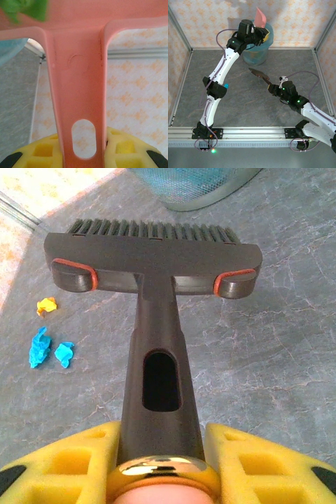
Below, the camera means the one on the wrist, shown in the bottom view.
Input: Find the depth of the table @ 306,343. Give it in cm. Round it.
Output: approx. 22 cm
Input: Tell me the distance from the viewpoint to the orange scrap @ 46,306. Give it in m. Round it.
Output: approx. 0.50 m
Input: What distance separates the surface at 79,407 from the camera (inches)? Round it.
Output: approx. 14 in
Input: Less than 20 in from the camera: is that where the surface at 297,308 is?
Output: yes
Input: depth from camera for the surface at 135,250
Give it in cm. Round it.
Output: approx. 17 cm
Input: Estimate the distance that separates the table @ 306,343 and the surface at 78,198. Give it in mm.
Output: approx. 624 mm
